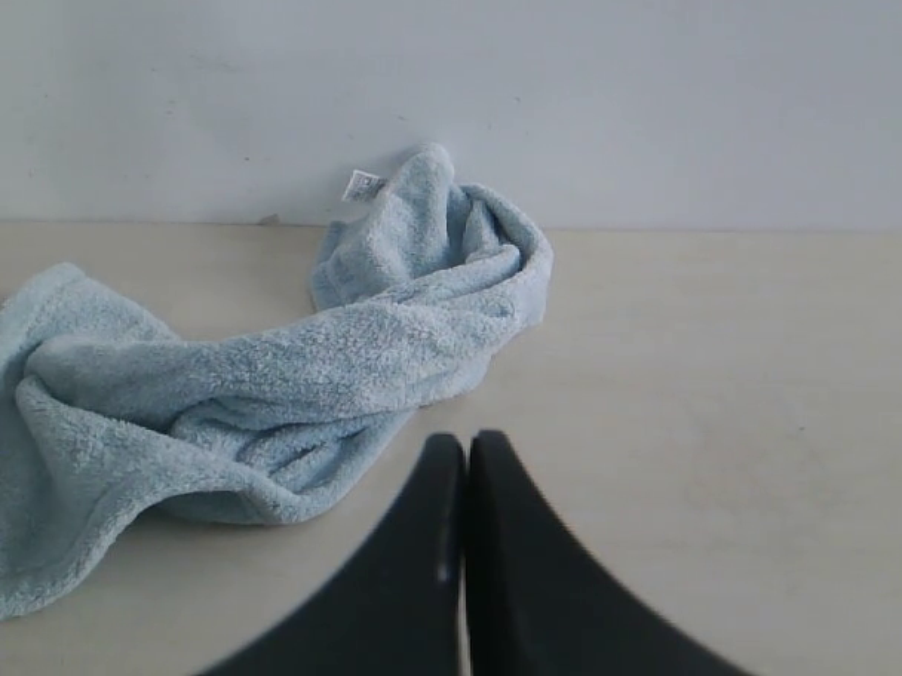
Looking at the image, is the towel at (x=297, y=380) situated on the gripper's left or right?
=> left
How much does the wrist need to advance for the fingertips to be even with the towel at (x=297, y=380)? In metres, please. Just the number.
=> 0.229
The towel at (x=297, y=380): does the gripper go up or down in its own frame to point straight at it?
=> down
